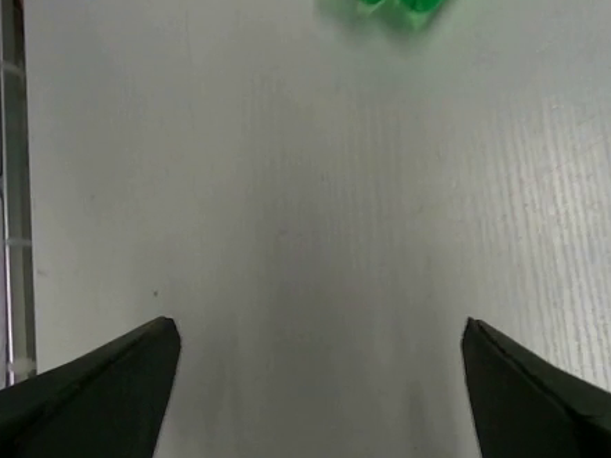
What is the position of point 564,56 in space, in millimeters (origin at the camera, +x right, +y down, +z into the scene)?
(111, -74, 229)

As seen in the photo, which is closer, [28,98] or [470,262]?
[470,262]

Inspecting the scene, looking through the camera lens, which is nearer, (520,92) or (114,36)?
(520,92)

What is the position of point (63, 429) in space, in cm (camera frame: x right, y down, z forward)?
(-4.0, 3.4, 9.0)

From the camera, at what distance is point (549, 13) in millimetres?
234

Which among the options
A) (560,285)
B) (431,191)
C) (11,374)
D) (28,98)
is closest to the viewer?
(560,285)

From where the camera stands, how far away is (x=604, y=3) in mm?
229

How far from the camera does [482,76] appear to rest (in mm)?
237

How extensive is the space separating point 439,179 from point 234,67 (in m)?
0.113

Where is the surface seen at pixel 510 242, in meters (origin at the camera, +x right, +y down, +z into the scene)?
(0.086, 0.006, 0.223)

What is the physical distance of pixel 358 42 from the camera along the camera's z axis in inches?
10.05

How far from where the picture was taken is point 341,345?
0.234 meters

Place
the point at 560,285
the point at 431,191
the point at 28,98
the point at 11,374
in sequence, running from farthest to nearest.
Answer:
the point at 28,98
the point at 11,374
the point at 431,191
the point at 560,285

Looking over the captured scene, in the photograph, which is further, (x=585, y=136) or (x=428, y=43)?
(x=428, y=43)

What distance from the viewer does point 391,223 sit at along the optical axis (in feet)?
0.778

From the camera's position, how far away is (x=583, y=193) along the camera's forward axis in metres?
0.218

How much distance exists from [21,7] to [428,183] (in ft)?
0.792

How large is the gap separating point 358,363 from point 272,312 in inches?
1.77

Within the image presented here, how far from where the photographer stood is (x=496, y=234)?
22.5 cm

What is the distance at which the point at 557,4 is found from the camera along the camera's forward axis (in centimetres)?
23.4

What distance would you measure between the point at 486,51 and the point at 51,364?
9.91 inches

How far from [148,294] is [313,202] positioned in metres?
0.090

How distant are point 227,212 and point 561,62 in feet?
0.529
